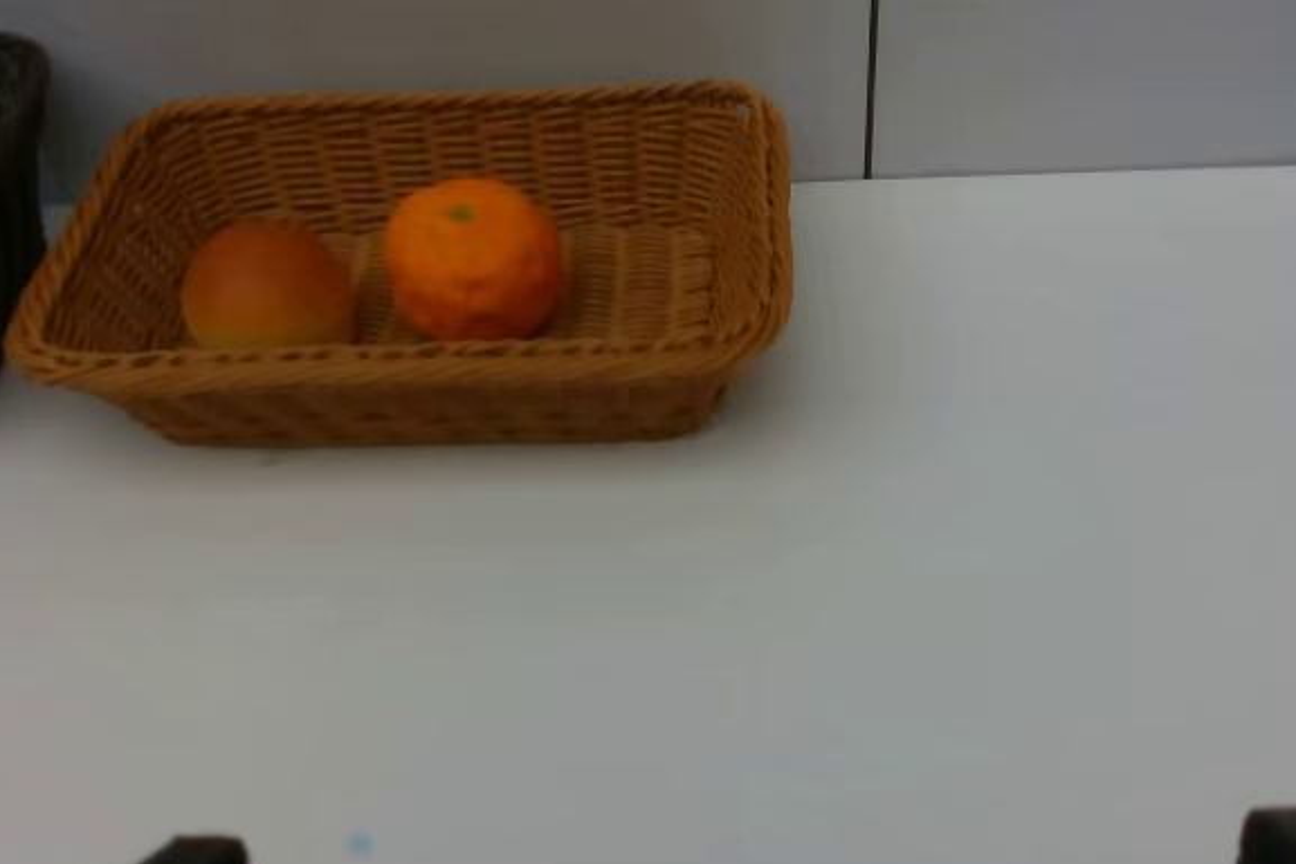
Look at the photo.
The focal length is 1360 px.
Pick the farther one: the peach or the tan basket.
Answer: I'd go with the tan basket.
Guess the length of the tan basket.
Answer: 0.304m end to end.
